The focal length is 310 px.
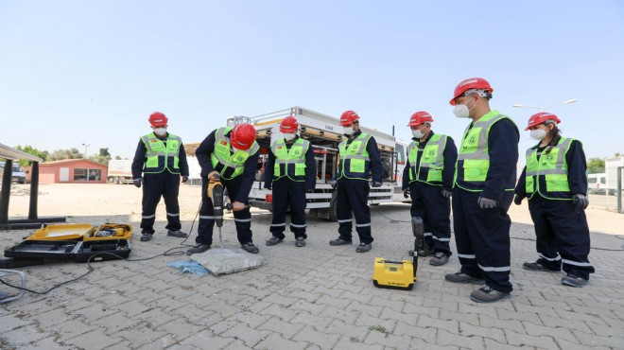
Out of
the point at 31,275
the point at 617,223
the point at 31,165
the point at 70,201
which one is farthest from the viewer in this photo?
the point at 70,201

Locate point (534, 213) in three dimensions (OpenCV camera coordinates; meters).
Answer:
(2.70, 0.47, 3.76)

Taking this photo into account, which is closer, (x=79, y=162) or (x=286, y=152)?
(x=286, y=152)

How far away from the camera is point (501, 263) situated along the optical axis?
9.08ft

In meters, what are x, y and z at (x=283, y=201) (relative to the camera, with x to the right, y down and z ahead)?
(-0.47, 0.43, 4.99)

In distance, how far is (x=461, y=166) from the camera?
303cm

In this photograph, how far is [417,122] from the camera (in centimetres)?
449

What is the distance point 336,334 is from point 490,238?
1.70 m

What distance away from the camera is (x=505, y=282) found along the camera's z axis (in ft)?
9.08

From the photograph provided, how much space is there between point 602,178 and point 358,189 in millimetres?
33595

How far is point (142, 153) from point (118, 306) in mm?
3211

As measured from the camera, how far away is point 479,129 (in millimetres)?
2914

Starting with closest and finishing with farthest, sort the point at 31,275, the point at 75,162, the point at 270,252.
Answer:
the point at 31,275 < the point at 270,252 < the point at 75,162

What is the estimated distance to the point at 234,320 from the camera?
222cm

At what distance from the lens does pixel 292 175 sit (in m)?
4.87

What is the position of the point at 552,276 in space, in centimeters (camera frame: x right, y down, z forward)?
(280, 118, 360)

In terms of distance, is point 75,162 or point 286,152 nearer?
point 286,152

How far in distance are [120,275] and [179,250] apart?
116 cm

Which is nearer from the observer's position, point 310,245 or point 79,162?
point 310,245

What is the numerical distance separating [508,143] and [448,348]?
180 cm

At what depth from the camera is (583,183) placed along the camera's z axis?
3.27 metres

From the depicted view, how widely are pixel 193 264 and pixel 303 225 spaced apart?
6.36 feet

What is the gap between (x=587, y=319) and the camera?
7.83 ft
